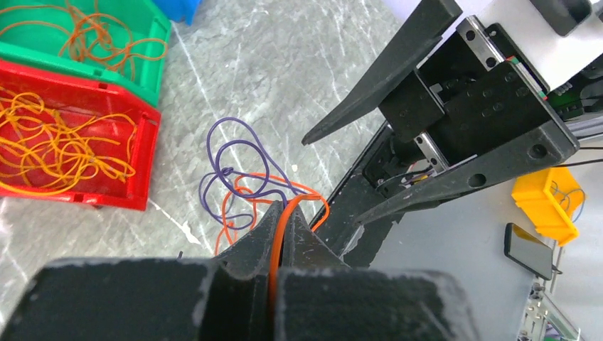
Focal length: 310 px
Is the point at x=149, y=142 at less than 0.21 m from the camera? no
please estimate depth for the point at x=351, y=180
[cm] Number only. 51.1
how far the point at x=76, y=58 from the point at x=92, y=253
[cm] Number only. 22.9
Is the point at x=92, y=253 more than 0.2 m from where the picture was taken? yes
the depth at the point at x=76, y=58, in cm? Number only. 35.9
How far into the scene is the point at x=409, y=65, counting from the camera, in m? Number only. 0.184
